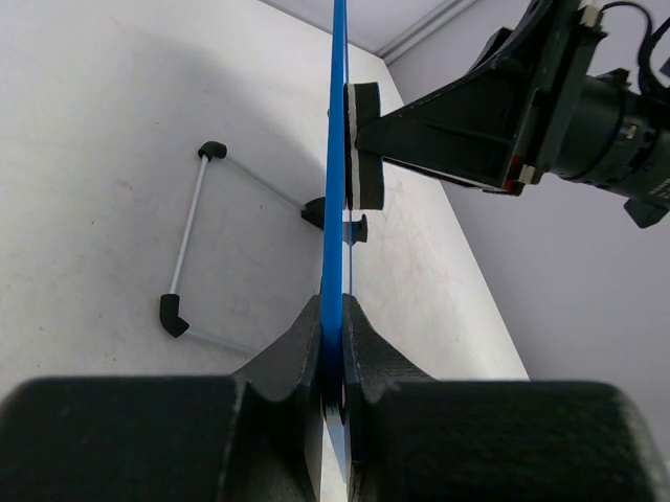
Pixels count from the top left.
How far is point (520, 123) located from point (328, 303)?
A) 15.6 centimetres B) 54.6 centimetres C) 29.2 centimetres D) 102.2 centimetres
A)
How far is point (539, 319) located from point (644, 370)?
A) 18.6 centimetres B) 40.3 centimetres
A)
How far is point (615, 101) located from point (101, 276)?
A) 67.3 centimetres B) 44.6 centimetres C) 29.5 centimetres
C)
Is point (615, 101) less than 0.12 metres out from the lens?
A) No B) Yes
A)
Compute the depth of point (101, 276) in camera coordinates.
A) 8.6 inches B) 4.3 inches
A)
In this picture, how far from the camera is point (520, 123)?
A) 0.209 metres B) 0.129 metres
A)
